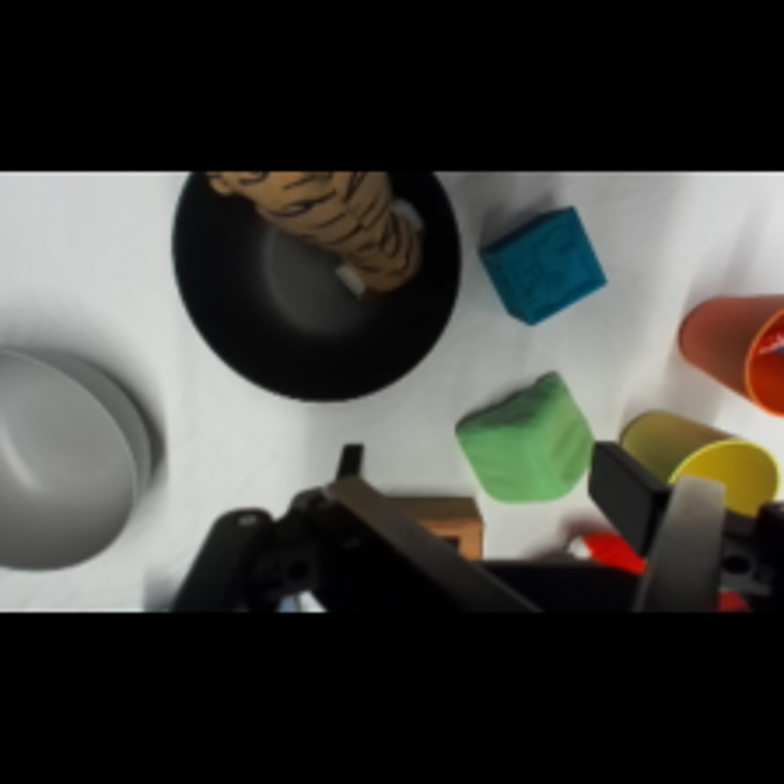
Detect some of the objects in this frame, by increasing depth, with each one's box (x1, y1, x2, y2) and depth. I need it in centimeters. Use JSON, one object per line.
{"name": "tiger plush toy", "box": [206, 172, 424, 294], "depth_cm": 23.3}
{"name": "blue cube", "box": [480, 210, 609, 326], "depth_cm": 27.5}
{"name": "orange cup", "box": [679, 294, 784, 416], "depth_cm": 29.2}
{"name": "yellow cup", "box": [623, 413, 780, 518], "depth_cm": 30.7}
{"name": "green block", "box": [458, 374, 595, 504], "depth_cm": 31.4}
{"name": "black bowl", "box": [175, 172, 462, 402], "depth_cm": 32.4}
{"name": "brown wooden block", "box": [392, 497, 483, 560], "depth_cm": 34.9}
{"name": "gray bowl", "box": [0, 350, 150, 570], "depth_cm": 36.1}

